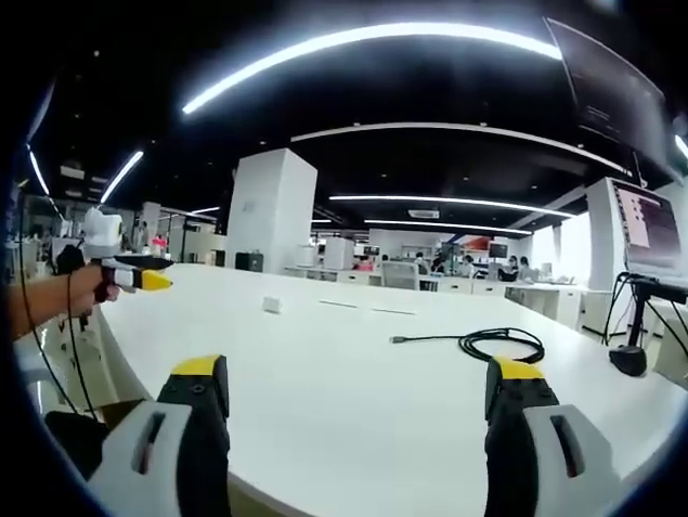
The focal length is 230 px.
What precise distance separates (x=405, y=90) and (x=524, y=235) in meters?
5.509

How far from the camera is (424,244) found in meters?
5.449

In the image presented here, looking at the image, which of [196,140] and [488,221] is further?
[488,221]

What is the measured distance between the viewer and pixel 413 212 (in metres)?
5.177

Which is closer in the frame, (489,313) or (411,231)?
(489,313)

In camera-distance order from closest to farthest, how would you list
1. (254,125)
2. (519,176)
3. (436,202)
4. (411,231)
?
(254,125) → (519,176) → (436,202) → (411,231)

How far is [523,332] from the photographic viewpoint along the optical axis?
34.6 centimetres

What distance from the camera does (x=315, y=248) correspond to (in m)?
3.172

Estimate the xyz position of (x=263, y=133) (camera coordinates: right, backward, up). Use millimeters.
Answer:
(-1252, -2986, 1908)

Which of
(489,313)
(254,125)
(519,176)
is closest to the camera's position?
(489,313)

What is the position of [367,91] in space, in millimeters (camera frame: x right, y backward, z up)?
(240, -2075, 1891)

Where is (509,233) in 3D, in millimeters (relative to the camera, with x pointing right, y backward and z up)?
(4649, -5193, 728)

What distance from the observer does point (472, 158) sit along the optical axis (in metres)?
3.008

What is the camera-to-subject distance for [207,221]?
5.531 meters

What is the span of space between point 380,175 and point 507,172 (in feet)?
8.053

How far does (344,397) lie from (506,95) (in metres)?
2.910

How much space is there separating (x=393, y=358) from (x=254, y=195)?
3641 mm

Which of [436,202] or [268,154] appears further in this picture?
[436,202]

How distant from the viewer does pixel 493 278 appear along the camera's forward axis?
9.707 ft

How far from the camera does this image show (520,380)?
64mm

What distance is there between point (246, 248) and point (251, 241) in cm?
15.9

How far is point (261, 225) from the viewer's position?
3308 millimetres

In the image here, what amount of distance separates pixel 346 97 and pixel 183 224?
19.110 feet
